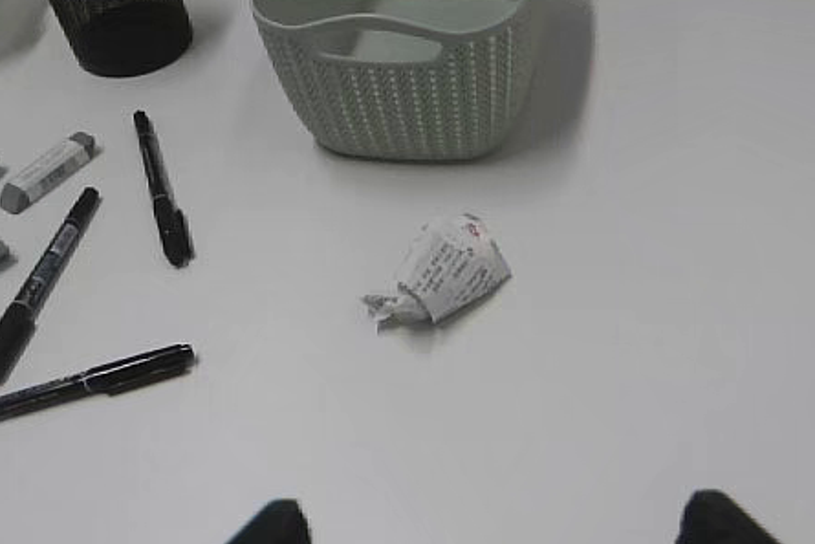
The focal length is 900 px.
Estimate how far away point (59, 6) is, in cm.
56.2
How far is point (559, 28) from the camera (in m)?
0.59
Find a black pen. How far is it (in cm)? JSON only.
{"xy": [169, 220], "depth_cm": 48.7}
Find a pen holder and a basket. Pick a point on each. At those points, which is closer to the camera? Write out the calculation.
Pen holder: pixel (125, 19), depth ≈ 56.6 cm
Basket: pixel (402, 65), depth ≈ 45.6 cm
Comparison: 45.6 < 56.6
Closer to the camera: basket
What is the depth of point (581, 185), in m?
0.50
